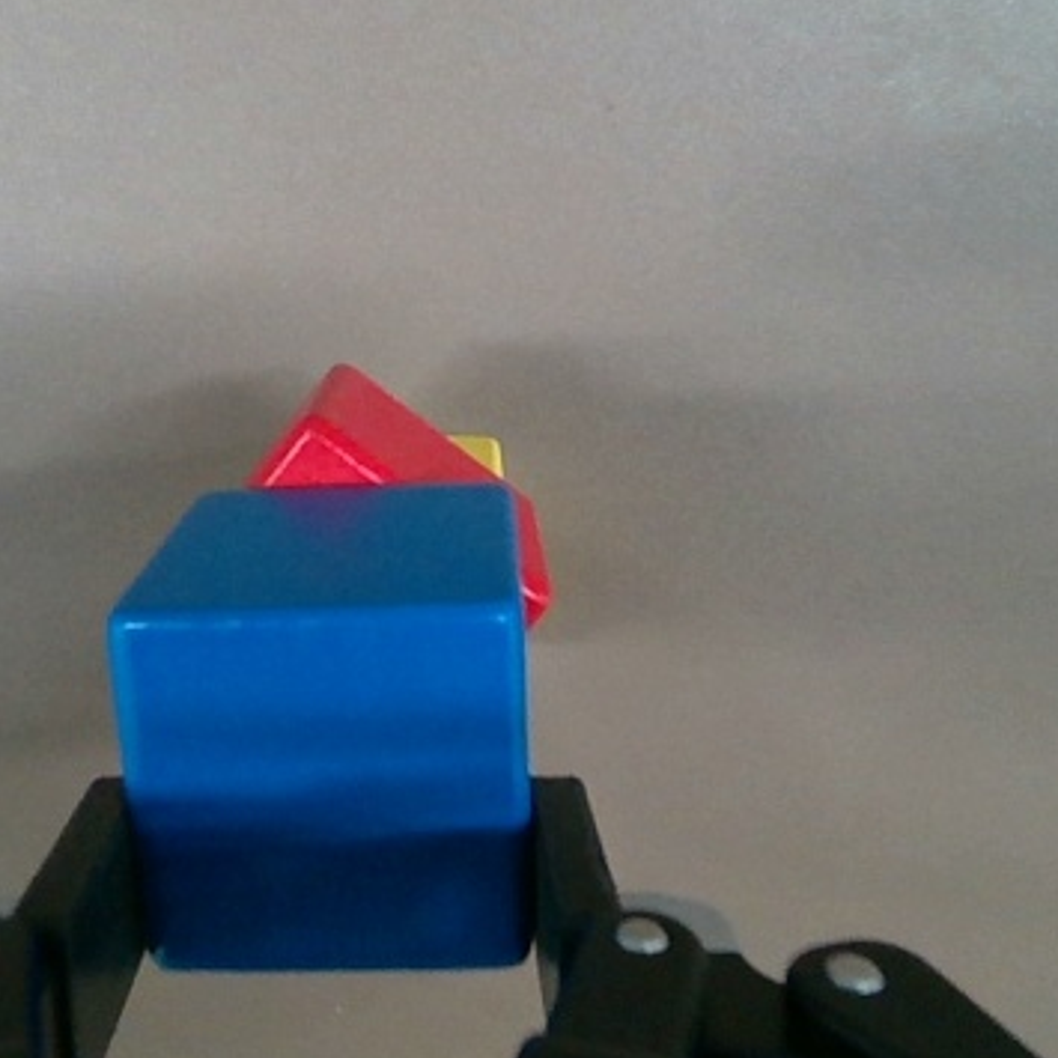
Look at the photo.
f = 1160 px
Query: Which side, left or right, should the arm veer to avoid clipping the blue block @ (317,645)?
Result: Right
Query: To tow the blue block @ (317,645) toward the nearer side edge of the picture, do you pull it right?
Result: No
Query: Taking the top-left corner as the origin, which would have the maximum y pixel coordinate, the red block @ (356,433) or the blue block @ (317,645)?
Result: The blue block
